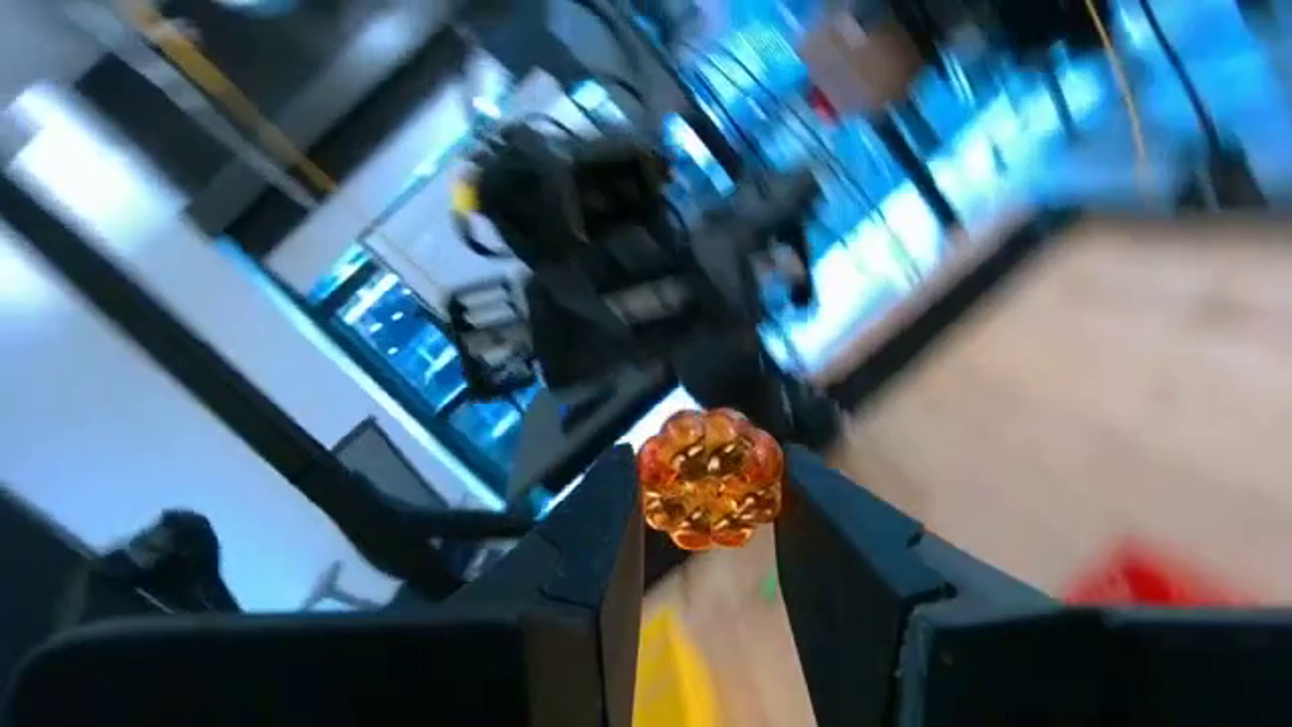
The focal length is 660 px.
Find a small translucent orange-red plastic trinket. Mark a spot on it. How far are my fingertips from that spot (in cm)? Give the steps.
Where the fingertips would meet: pixel (721, 474), depth ≈ 10.9 cm
Small translucent orange-red plastic trinket: pixel (711, 463), depth ≈ 9.9 cm
Ahead = object depth - fingertip depth = 9.9 - 10.9 = -1.0 cm
Right of the fingertips ≈ -0.3 cm
Down from the fingertips ≈ -0.3 cm
Distance = √(ahead² + right² + down²) = √((-1.0)² + (-0.3)² + (-0.3)²) = 1.1 cm
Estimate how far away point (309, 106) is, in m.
3.054
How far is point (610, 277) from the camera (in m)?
0.324
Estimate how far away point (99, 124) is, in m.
2.910
